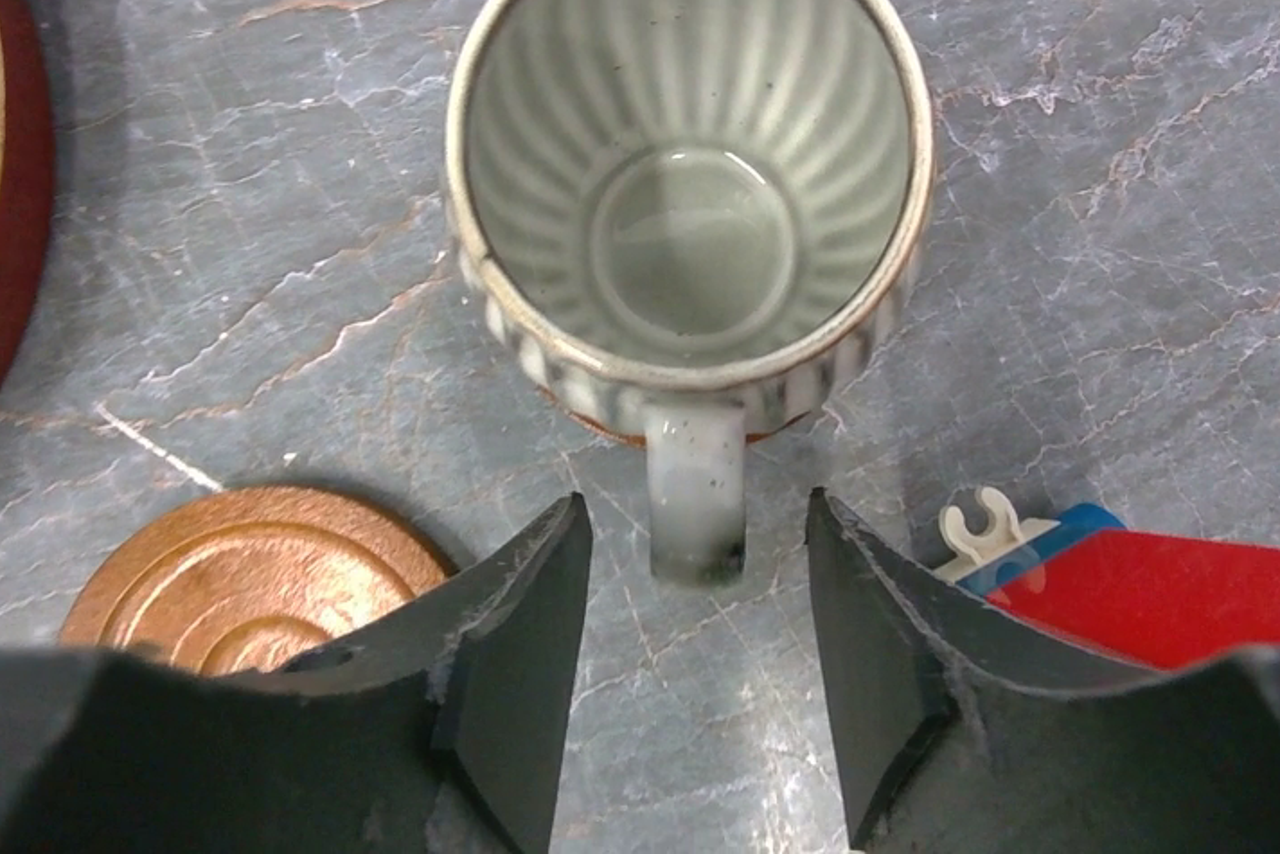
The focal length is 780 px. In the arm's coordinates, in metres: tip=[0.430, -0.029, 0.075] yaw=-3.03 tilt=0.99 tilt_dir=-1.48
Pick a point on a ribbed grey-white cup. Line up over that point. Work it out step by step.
Ribbed grey-white cup: at (691, 189)
Spot straight below the gripper: (698, 512)
Error right in the picture ≈ -0.002 m
Error up in the picture ≈ 0.085 m
Picture right, in the arm's axes = (cos(yaw), sin(yaw)) = (cos(-3.03), sin(-3.03)) = (-0.994, -0.111)
Picture up, in the arm's axes = (-sin(yaw), cos(yaw)) = (0.111, -0.994)
Move = error right * picture right + error up * picture up = -0.002 * (-0.994, -0.111) + 0.085 * (0.111, -0.994) = (0.011, -0.084) m
Goal = tip + move = (0.430, -0.029) + (0.011, -0.084) = (0.441, -0.113) m
Distance to move = sqrt(0.011^2 + (-0.084)^2) = 0.085 m
Lined up to begin with (within 0.02 m)? 0.085 >= 0.02, so no
